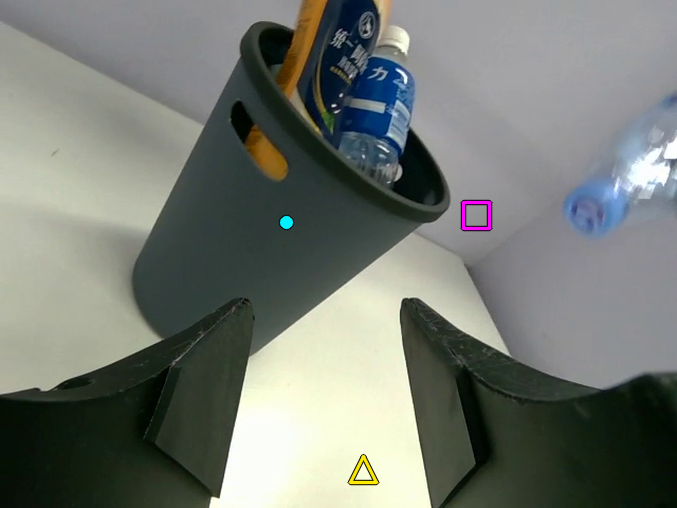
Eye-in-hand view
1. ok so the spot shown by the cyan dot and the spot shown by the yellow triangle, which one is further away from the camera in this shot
the spot shown by the yellow triangle
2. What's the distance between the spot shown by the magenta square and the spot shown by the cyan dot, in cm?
roughly 74.6 cm
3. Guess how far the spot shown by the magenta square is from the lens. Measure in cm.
roughly 94.0 cm
